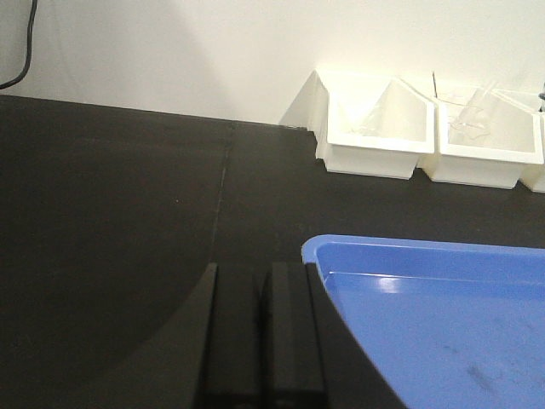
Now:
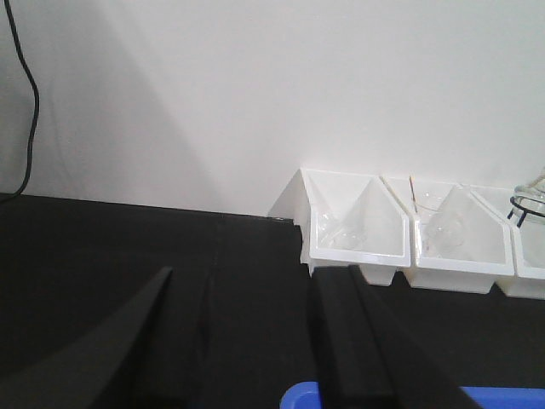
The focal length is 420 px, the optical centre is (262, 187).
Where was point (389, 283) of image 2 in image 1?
[409, 176]
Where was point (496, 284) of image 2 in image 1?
[520, 181]
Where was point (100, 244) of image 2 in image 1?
[105, 136]
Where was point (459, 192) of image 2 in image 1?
[484, 93]
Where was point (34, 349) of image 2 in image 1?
[37, 209]
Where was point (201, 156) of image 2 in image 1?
[209, 54]
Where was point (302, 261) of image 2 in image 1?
[318, 156]
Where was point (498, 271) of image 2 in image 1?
[526, 159]
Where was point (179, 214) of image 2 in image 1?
[187, 118]
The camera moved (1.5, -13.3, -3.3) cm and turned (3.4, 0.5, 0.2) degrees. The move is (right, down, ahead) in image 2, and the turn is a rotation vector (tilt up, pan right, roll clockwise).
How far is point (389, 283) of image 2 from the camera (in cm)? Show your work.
In image 1: (409, 176)
Lens distortion: small
With the camera's turn undone = (409, 176) rotated by (-3.4, -0.5, -0.2) degrees = (405, 200)
Disparity in y = 200 - 283 = -83 px
Pixels from centre = 200 - 187 = 13 px
Depth = (focal length × move down - pixels from centre × move ahead) / disparity = (420 × (-13.3) - 13 × (-3.3)) / (-83) = (-5586 - (-42.9)) / (-83) = -5543.1 / (-83) = 66.8 cm
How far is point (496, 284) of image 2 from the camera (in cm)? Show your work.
In image 1: (520, 181)
Lens distortion: small
With the camera's turn undone = (520, 181) rotated by (-3.4, -0.5, -0.2) degrees = (515, 205)
Disparity in y = 205 - 284 = -79 px
Pixels from centre = 205 - 187 = 18 px
Depth = (focal length × move down - pixels from centre × move ahead) / disparity = (420 × (-13.3) - 18 × (-3.3)) / (-79) = (-5586 - (-59.4)) / (-79) = -5526.6 / (-79) = 70.0 cm
